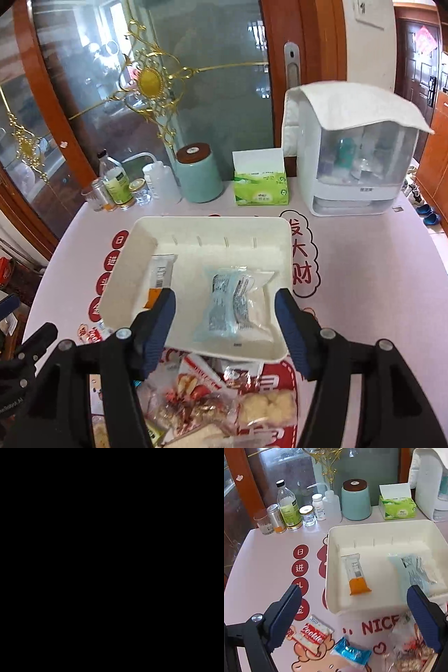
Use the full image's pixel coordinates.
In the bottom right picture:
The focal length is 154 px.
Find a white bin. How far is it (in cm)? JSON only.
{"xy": [393, 529], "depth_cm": 43.8}
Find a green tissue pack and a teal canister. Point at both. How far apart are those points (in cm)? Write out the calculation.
Green tissue pack: at (397, 506), depth ≈ 53.0 cm
Teal canister: at (356, 500), depth ≈ 51.3 cm
Offset across the image ≈ 15.1 cm
Depth offset = 53.0 - 51.3 = 1.7 cm
Total distance = √(offset across the image² + depth offset²) = √(15.1² + 1.7²) = 15.2 cm
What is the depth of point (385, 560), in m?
0.436
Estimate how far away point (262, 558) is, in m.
0.478
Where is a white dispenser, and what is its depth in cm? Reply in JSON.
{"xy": [446, 482], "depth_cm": 42.6}
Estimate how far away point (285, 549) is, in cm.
49.8
